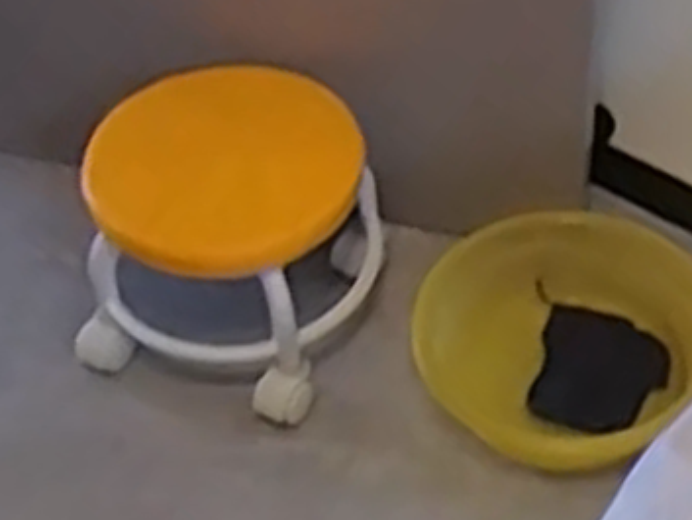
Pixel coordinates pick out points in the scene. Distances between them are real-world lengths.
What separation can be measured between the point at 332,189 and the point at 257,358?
0.188m

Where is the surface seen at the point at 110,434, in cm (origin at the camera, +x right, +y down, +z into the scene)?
(-22.4, 16.7, 139.5)

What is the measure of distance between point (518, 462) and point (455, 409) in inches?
3.19

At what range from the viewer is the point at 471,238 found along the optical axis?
1.429 meters

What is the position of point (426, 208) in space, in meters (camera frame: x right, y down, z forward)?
(0.086, -0.054, 1.500)

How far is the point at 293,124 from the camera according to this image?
1303 mm

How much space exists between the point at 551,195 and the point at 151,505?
19.65 inches

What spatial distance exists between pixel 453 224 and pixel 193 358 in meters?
0.308

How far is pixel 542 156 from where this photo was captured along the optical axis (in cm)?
142.9

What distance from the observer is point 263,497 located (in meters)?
1.343

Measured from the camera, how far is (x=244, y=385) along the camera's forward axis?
1.387 metres

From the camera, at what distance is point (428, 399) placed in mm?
1388

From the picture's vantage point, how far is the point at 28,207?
62.22 inches

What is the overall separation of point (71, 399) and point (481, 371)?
0.404 m

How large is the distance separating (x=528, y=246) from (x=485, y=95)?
160mm

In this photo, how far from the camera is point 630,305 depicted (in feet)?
4.618

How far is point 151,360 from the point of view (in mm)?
1411

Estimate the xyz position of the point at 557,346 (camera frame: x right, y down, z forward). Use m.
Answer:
(0.212, 0.087, 1.405)
